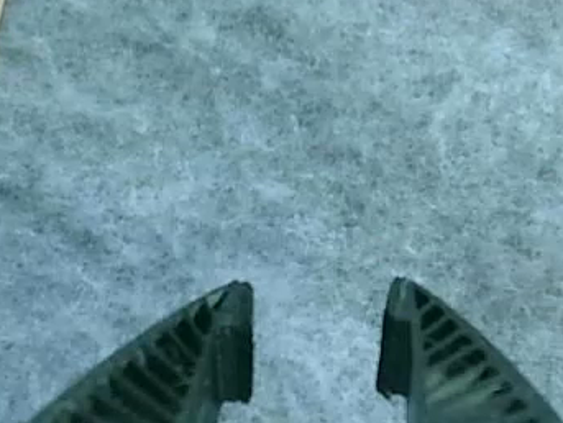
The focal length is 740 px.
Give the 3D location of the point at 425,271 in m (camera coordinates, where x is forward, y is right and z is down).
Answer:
(0.159, 0.031, 0.013)

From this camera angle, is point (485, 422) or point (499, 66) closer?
point (485, 422)

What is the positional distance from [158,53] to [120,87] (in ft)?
0.038

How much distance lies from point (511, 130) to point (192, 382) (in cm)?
10.4

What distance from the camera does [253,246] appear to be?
0.156 metres

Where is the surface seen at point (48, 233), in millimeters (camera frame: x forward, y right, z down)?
(151, -47, 4)

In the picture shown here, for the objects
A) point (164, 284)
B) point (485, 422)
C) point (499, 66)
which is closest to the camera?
point (485, 422)

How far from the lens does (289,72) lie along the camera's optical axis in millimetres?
166

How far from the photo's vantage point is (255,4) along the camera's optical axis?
0.554 ft

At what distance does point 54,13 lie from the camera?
16.2 cm

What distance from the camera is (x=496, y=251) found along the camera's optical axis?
16.3 centimetres

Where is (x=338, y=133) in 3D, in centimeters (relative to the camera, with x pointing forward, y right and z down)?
(16.4, 1.3, -1.7)

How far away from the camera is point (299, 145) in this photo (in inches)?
6.39

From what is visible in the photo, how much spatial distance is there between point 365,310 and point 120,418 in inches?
2.83

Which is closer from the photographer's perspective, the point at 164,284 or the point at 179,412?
the point at 179,412

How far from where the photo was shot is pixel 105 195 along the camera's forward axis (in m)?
0.154

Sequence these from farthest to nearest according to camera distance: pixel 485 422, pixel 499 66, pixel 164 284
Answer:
1. pixel 499 66
2. pixel 164 284
3. pixel 485 422

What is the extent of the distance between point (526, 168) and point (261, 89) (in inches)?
2.49

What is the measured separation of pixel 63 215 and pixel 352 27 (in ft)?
0.254

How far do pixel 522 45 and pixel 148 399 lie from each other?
4.98 inches

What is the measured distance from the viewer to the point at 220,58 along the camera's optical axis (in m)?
0.164

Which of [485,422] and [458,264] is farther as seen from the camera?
[458,264]

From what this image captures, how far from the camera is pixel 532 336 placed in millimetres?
159
